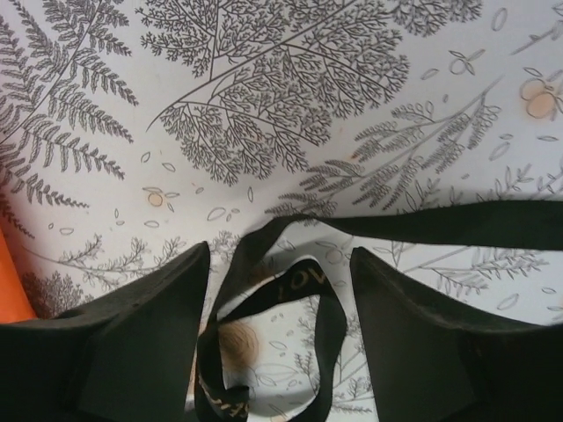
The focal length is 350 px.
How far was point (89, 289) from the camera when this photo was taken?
7.91 inches

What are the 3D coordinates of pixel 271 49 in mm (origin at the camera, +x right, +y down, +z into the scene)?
(-5, -66, 143)

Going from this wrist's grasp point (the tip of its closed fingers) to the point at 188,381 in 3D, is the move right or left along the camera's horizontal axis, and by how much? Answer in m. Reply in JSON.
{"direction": "left", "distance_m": 0.031}

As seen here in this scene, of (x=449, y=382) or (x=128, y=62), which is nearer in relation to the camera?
(x=449, y=382)

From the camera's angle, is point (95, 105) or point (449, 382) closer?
point (449, 382)

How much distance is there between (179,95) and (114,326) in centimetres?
11.6

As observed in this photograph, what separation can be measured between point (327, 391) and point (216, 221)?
0.110 m

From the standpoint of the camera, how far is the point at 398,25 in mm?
134

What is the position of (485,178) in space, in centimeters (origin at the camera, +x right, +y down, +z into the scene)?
(8.8, -1.3, 14.9)

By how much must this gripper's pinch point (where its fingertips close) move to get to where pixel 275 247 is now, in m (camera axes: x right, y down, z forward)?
(-0.002, 0.000, 0.026)

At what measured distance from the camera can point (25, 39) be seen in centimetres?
15.5

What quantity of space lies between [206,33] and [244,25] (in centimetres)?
1.7

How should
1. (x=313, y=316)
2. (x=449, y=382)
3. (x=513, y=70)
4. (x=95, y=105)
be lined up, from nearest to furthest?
1. (x=449, y=382)
2. (x=513, y=70)
3. (x=95, y=105)
4. (x=313, y=316)

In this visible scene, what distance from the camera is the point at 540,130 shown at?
140mm

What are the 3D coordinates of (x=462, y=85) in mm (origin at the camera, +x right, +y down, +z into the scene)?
(72, -50, 138)

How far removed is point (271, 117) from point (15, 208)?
152mm

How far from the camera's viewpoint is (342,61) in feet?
0.462

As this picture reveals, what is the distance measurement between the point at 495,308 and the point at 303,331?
0.322ft

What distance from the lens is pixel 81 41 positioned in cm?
15.2

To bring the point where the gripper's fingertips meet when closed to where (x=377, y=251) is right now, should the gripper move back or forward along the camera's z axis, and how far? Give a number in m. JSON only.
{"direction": "forward", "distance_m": 0.019}

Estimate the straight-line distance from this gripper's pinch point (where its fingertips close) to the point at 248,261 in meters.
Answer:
0.032

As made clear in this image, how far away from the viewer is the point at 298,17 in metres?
0.138

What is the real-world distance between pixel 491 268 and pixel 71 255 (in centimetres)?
22.1

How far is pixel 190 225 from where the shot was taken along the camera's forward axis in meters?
0.177

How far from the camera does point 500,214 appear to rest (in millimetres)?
152

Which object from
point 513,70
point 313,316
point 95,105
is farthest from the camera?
point 313,316

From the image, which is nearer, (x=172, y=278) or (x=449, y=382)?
(x=449, y=382)
